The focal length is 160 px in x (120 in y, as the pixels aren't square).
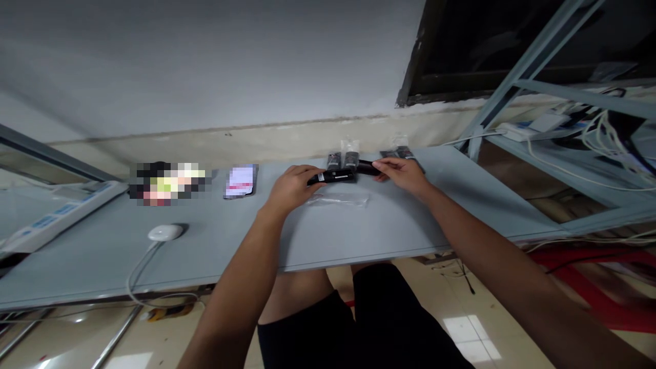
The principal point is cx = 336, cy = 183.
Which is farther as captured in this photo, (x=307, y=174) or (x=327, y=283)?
(x=327, y=283)

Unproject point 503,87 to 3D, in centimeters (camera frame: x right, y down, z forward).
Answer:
(39.1, -29.8, 38.5)

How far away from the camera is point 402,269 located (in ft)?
3.073

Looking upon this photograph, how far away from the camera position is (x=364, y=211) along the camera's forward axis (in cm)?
38.3

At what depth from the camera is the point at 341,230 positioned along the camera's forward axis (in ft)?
1.146

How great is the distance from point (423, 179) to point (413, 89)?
38.7cm

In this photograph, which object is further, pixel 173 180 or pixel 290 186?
pixel 173 180

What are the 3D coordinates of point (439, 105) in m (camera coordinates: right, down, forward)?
(0.308, -0.309, 0.493)

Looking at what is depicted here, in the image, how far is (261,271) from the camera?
0.250m

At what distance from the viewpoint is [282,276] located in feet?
1.092

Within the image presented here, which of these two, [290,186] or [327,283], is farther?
[327,283]

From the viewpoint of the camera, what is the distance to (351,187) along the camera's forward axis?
44.0 centimetres

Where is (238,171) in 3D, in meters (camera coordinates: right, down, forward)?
(-0.283, -0.043, 0.470)

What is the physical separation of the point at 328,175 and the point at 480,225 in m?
0.311

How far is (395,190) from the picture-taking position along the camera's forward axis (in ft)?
1.402

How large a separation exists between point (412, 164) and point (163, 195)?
593 millimetres

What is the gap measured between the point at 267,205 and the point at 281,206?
0.028 m

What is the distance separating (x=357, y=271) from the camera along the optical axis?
1.621 ft

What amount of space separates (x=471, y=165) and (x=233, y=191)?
687mm

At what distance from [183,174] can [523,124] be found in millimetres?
968

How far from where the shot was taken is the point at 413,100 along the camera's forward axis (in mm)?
474
